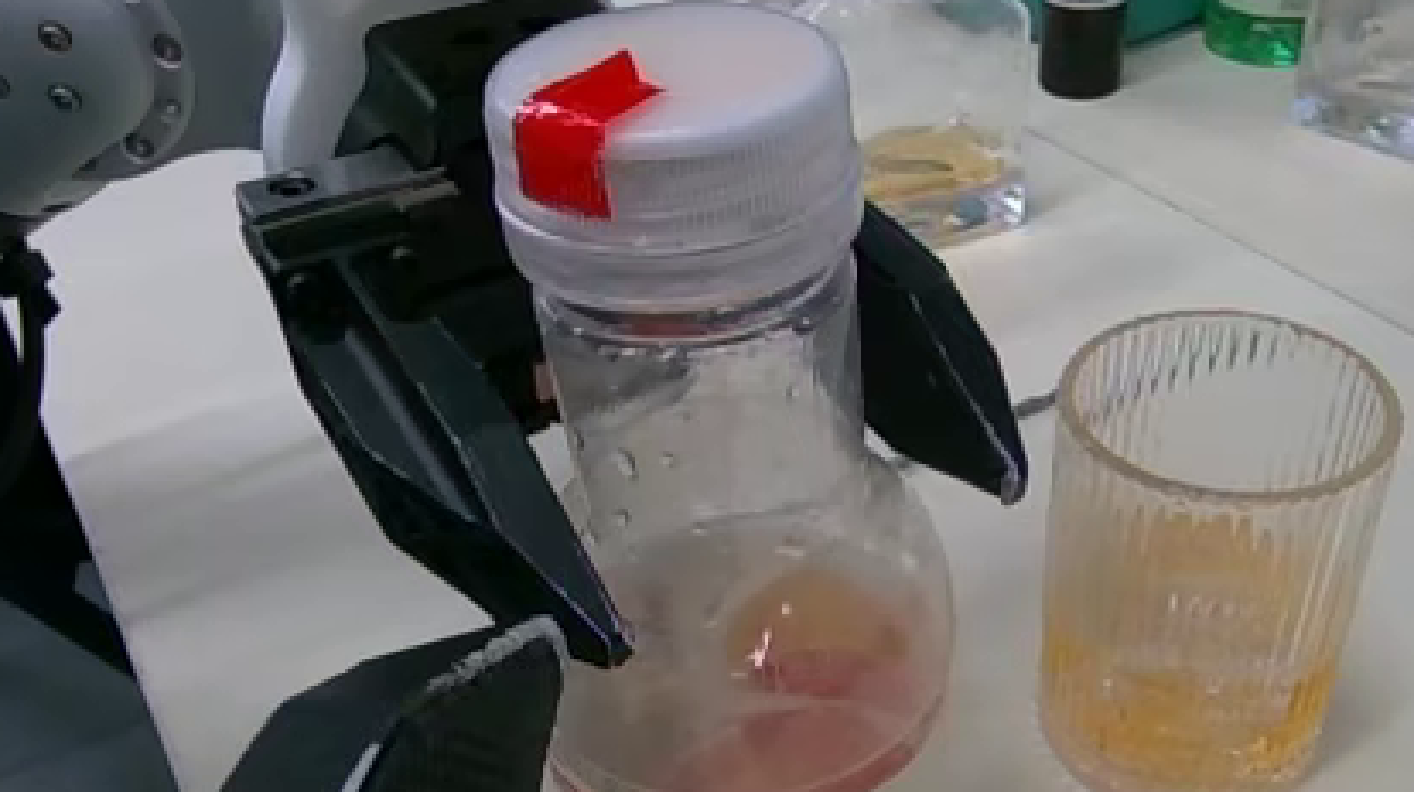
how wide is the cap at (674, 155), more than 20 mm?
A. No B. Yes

B. Yes

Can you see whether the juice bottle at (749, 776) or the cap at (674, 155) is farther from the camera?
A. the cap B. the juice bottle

B. the juice bottle

